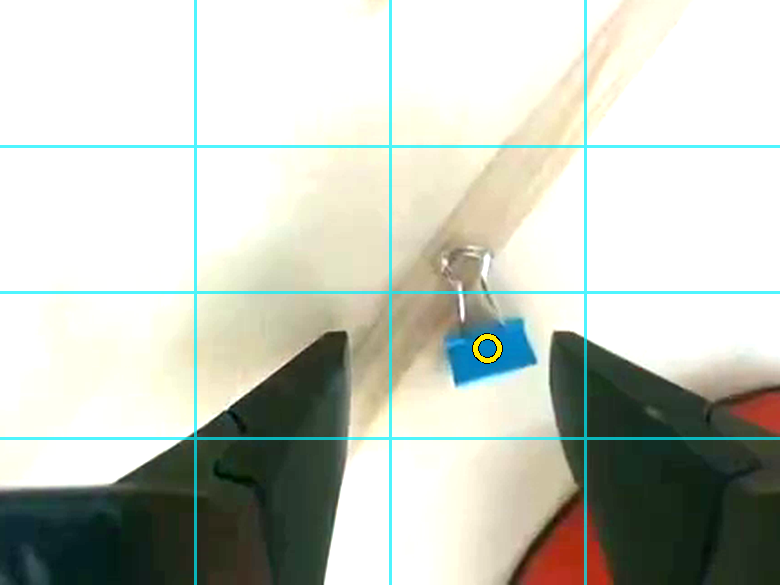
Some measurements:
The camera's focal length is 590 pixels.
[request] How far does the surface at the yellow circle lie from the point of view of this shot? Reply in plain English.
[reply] About 112 mm.
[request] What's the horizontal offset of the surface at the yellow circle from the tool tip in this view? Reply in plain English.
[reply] It comes to 5 mm to the right.
